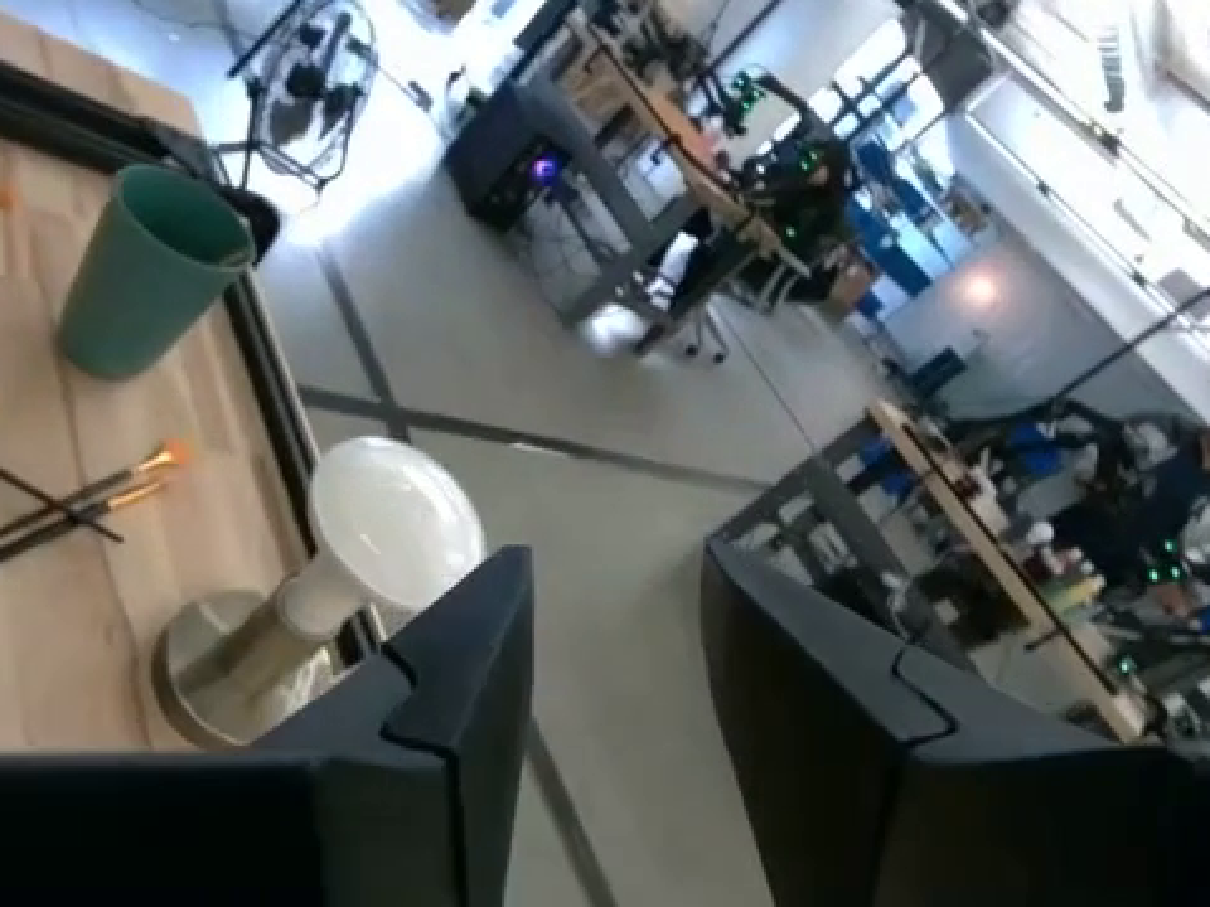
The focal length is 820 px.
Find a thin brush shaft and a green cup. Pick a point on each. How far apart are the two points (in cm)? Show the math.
Thin brush shaft: at (117, 479), depth ≈ 48.6 cm
Green cup: at (177, 265), depth ≈ 46.6 cm
Offset in the image plane ≈ 13.1 cm
Depth offset = 48.6 − 46.6 = 2.0 cm
Total distance = √(offset in the image plane² + depth offset²) = √(13.1² + 2.0²) = 13.3 cm
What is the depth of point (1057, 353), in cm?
428.7
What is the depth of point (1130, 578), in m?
2.785
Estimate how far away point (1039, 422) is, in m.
2.846
